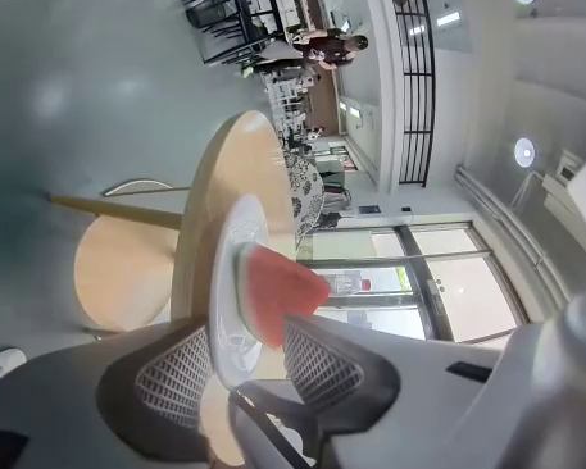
[INFO] the watermelon @ (275, 291) distance to camera (m): 0.13
[INFO] pixel (389, 63) depth from viewpoint (m): 2.74
[INFO] pixel (422, 163) z-depth (m): 3.96
[INFO] dist the watermelon @ (275, 291) to pixel (422, 163) (m): 5.10
[INFO] Euclidean pixel (95, 114)–pixel (414, 119) (m): 4.86
